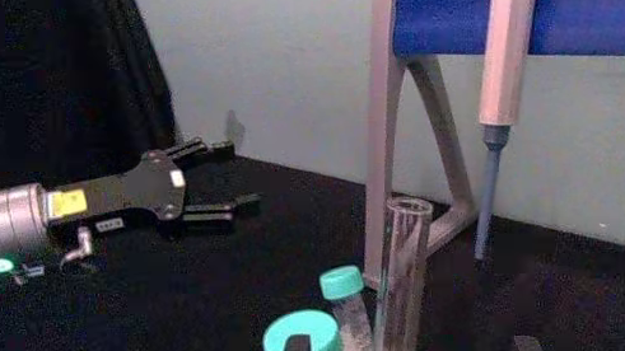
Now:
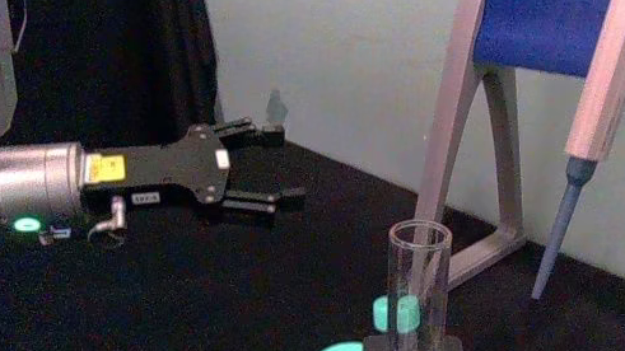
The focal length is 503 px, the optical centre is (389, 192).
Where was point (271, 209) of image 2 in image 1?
[229, 216]
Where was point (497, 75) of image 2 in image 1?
[421, 65]
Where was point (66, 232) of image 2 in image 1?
[40, 269]
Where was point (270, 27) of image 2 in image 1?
[214, 51]
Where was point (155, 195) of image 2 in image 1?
[118, 220]
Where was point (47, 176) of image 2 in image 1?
[12, 217]
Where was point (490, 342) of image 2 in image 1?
[451, 310]
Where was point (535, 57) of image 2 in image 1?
[446, 42]
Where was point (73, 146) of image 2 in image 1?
[33, 187]
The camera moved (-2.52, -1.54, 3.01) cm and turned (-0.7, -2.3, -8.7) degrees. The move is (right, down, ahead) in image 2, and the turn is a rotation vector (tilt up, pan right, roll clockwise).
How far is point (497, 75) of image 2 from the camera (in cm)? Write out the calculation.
Match in image 1: (421, 65)
Lens distortion: small
With the camera's turn undone = (421, 65) rotated by (0.7, 2.3, 8.7) degrees = (461, 66)
Disparity in x = 461 - 497 = -36 px
Pixels from centre = 461 - 389 = 72 px
Depth = (focal length * move right - pixels from centre * move ahead) / disparity = (503 * (-2.52) - 72 * 3.01) / (-36) = (-1267.56 - 216.72) / (-36) = -1484.28 / (-36) = 41.2 cm
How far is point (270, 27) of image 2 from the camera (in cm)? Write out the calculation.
Match in image 1: (214, 51)
Lens distortion: small
With the camera's turn undone = (214, 51) rotated by (0.7, 2.3, 8.7) degrees = (259, 23)
Disparity in x = 259 - 270 = -11 px
Pixels from centre = 259 - 389 = -130 px
Depth = (focal length * move right - pixels from centre * move ahead) / disparity = (503 * (-2.52) - (-130) * 3.01) / (-11) = (-1267.56 - (-391.3)) / (-11) = -876.26 / (-11) = 79.7 cm
